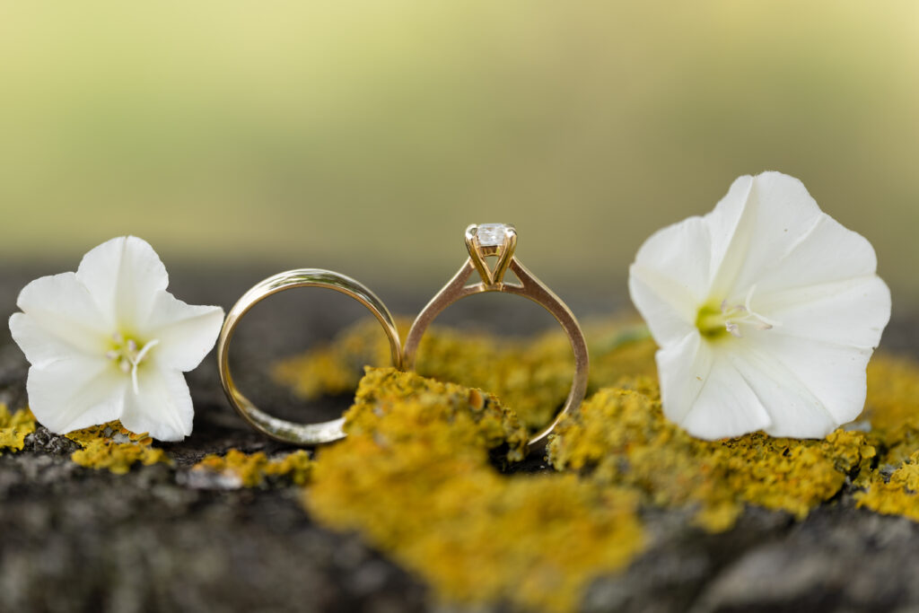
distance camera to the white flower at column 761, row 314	0.114 m
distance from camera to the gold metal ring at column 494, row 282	0.119 m
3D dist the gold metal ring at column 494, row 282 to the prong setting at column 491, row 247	0.005 m
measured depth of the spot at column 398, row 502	0.095 m
